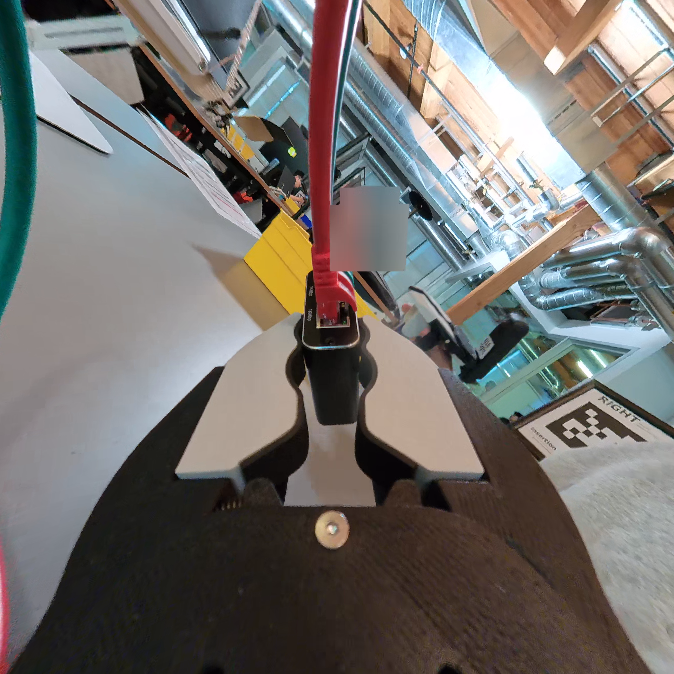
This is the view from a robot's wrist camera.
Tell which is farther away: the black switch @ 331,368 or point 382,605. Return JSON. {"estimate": "black switch @ 331,368"}
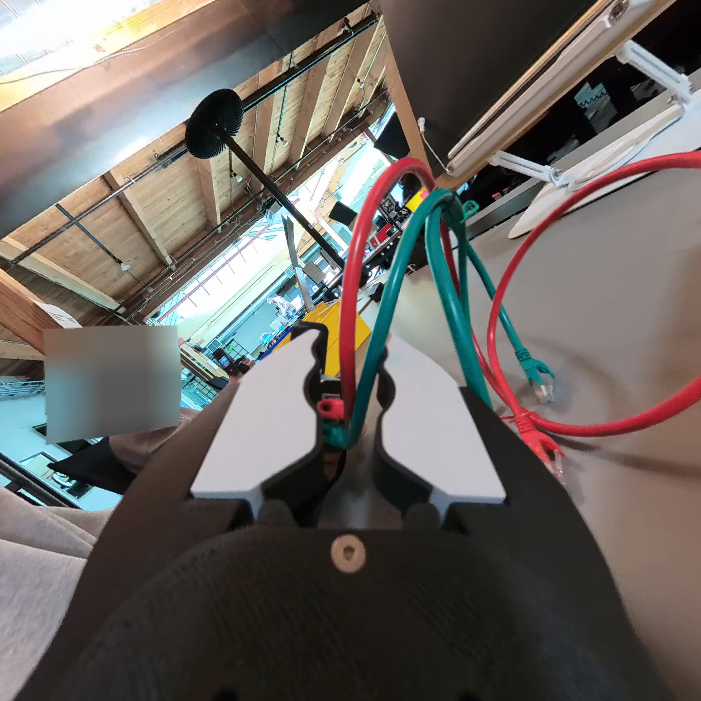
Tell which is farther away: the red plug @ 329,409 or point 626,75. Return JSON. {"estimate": "point 626,75"}
